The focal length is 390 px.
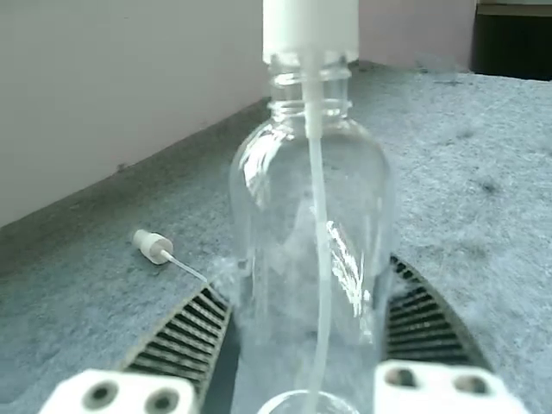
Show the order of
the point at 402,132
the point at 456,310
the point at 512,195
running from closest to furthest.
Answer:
1. the point at 456,310
2. the point at 512,195
3. the point at 402,132

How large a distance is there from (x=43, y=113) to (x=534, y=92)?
0.590 meters

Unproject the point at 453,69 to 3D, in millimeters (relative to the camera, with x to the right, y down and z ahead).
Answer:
(279, -215, 613)

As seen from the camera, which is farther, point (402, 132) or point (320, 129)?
point (402, 132)

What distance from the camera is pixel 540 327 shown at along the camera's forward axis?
236 millimetres

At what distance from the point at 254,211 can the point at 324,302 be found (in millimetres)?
30

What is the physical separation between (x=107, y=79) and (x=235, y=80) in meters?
0.186

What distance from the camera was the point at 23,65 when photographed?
0.386 meters

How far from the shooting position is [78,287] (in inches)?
12.69

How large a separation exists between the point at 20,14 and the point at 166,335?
0.408 m

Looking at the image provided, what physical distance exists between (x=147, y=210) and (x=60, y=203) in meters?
0.116

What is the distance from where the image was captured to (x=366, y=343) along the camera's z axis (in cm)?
10.3

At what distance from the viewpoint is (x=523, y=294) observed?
25.6 centimetres

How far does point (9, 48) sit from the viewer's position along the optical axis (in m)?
0.373

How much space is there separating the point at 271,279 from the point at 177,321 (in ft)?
0.089

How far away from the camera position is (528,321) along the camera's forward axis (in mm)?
240

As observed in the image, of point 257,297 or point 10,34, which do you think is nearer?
point 257,297

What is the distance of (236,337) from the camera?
0.362 feet

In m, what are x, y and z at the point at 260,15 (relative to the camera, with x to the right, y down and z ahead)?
(-0.021, -0.276, 0.566)

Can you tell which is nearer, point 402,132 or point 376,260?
point 376,260

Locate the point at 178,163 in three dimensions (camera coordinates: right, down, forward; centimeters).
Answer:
(-12.0, -5.3, 47.9)

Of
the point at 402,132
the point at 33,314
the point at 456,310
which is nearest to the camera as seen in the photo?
the point at 456,310

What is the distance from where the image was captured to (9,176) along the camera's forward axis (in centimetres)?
41.1
